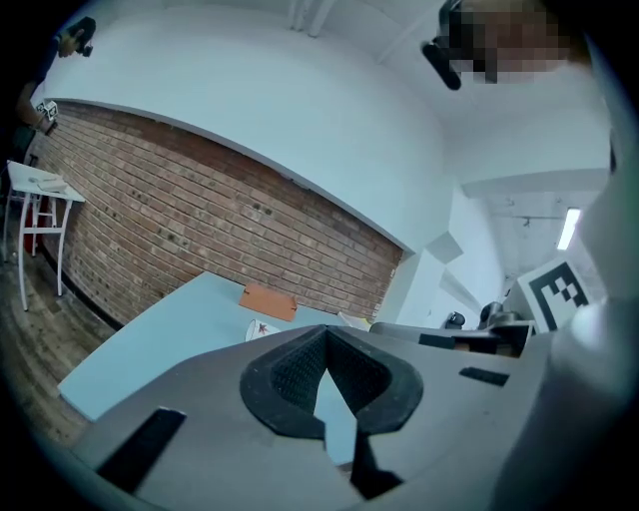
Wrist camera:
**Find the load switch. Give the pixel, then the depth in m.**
I can't tell, because I don't see any load switch.

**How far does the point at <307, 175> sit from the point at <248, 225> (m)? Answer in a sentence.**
The 3D distance between the point at <248, 225> and the point at <307, 175> comes to 0.411 m.

